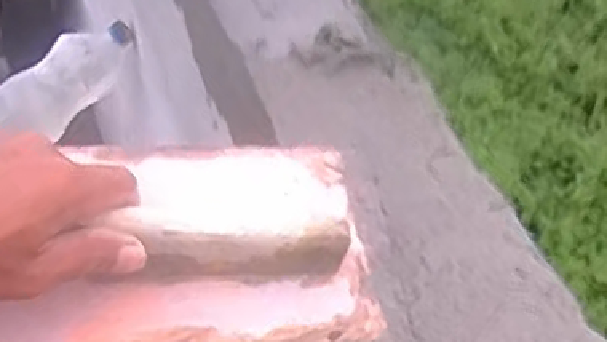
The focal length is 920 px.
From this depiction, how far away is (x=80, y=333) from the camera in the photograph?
17.71 inches

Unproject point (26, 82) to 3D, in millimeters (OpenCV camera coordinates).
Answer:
(-347, -112, 1147)

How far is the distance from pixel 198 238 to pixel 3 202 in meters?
0.109

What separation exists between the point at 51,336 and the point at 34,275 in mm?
55

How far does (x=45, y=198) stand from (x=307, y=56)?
314 millimetres

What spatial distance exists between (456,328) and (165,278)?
0.160m

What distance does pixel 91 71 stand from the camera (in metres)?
1.143

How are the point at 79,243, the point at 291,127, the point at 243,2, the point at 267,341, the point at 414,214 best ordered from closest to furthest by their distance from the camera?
the point at 79,243
the point at 267,341
the point at 414,214
the point at 291,127
the point at 243,2

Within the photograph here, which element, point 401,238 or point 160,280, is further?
point 401,238

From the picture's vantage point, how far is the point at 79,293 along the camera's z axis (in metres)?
0.467

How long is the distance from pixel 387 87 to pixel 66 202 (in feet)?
1.038

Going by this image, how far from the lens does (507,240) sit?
0.556 m

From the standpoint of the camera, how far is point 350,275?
1.635 feet

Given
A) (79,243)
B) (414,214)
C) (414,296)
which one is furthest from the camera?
(414,214)

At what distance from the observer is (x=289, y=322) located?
0.474 metres

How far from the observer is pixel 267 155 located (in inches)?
21.34

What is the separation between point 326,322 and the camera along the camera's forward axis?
1.569ft

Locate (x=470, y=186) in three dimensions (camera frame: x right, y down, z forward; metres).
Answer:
(0.105, 0.010, 0.594)

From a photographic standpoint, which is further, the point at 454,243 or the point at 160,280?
the point at 454,243

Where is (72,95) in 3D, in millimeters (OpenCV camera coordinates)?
(-289, -95, 1149)

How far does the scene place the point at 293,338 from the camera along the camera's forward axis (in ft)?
1.536

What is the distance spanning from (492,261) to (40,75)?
76.1cm

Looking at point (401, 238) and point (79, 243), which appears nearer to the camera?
point (79, 243)
